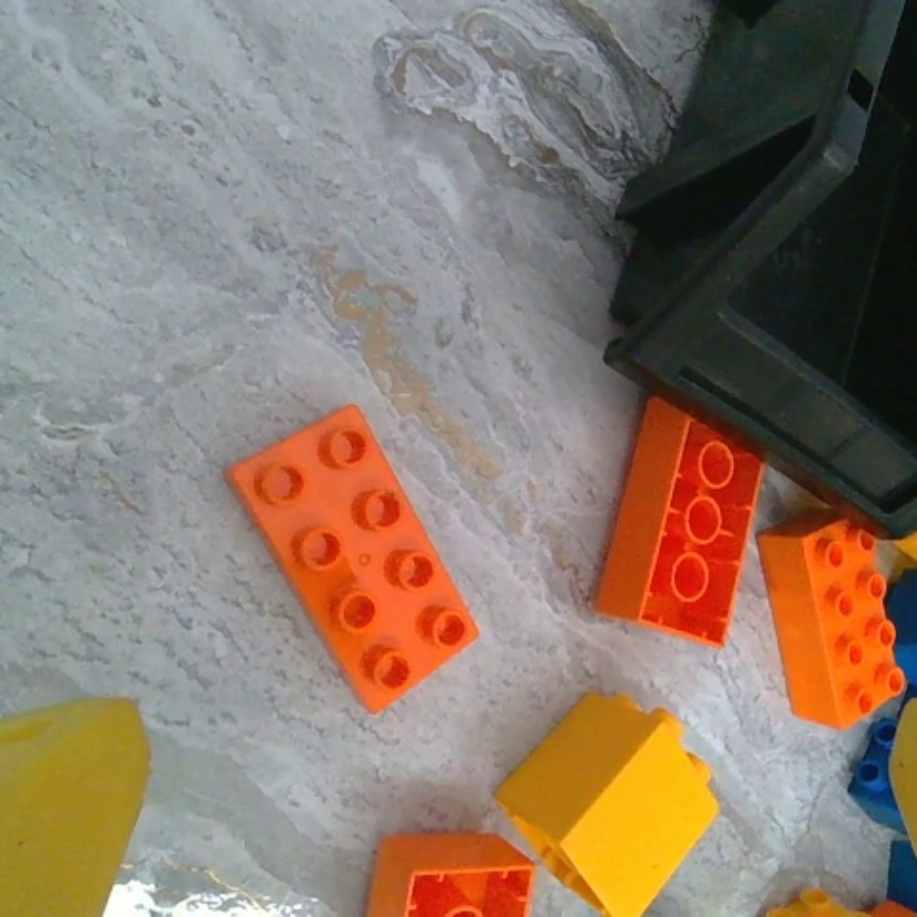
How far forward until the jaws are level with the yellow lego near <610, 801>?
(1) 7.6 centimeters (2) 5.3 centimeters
2
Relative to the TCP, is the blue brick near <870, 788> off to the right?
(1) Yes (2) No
1
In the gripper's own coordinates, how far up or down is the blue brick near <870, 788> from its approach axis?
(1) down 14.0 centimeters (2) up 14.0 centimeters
1
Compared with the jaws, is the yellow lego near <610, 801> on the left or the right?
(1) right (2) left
1
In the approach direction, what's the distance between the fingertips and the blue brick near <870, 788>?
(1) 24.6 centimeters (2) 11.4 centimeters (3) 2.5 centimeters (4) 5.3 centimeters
2
